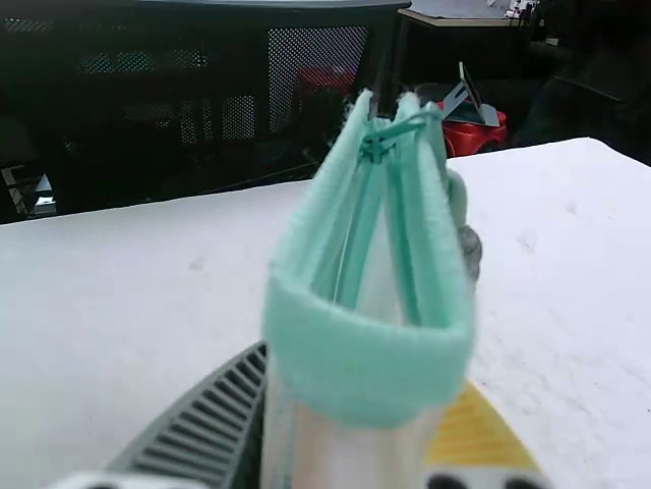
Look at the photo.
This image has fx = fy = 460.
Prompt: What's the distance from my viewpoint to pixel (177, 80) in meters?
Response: It's roughly 0.581 meters from the lens.

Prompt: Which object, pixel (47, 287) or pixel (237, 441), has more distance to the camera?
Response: Pixel (47, 287) is the more distant one.

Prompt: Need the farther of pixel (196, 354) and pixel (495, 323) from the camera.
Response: Pixel (495, 323), by depth.

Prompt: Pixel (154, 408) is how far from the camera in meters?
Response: The depth is 0.278 meters.

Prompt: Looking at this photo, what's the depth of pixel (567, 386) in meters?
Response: Roughly 0.323 meters from the viewpoint.

